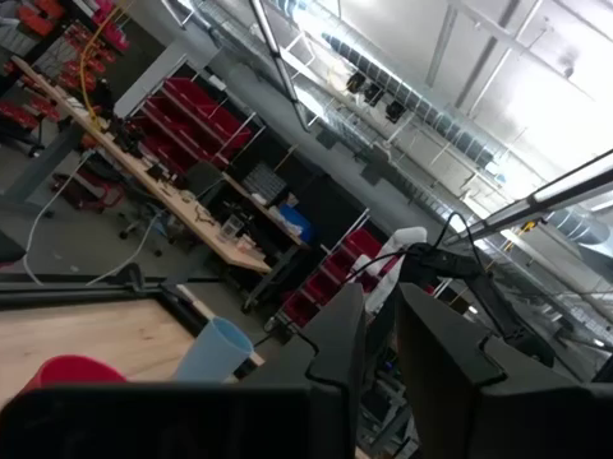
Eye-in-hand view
(1) What's the camera depth reading for the surface at column 73, row 168, in m?
Solution: about 3.40 meters
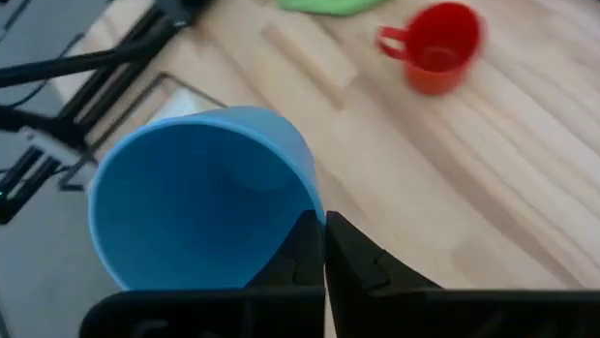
(2) What's the camera depth reading for the surface at column 190, row 220, in m?
Solution: about 0.15 meters
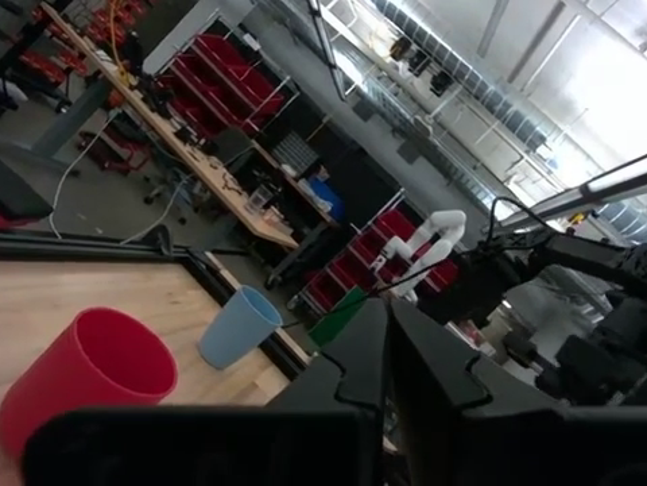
(3) What's the camera depth reading for the surface at column 332, row 168, in m?
Solution: about 4.84 meters
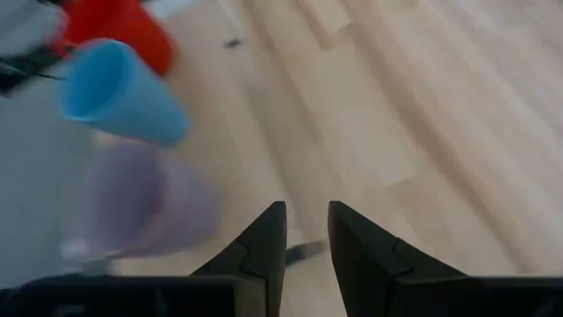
(4) What's the camera depth reading for the surface at column 475, row 170, in m?
Solution: about 0.38 meters
